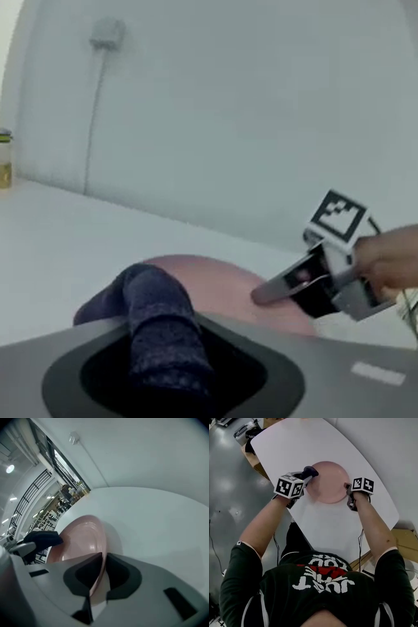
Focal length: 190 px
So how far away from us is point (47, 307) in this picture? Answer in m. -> 0.160 m
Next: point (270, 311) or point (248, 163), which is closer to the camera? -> point (270, 311)
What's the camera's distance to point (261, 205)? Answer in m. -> 0.636 m
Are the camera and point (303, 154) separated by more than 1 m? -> no
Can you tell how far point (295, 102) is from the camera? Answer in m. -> 0.548 m
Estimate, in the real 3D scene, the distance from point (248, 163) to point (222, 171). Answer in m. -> 0.083 m
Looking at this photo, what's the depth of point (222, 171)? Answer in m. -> 0.592 m
